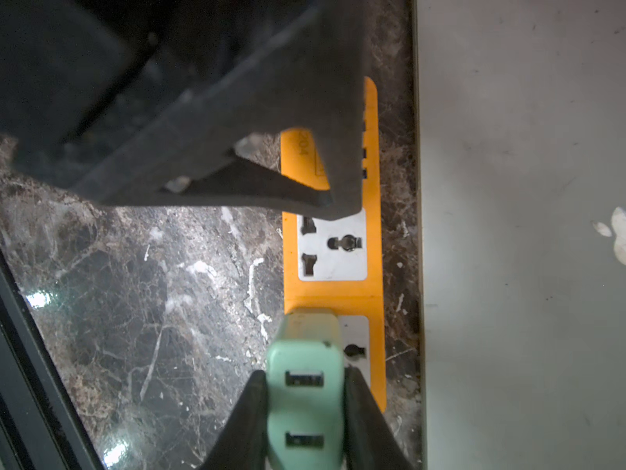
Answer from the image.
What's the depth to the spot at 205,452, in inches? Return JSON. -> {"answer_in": 6.4}
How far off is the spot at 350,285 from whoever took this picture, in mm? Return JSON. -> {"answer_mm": 129}
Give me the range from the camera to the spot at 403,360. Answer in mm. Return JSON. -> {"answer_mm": 157}
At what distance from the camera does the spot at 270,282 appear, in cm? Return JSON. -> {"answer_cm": 16.2}
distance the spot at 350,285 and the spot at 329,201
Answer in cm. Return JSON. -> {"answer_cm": 5.1}
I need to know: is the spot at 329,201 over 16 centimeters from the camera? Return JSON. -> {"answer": false}
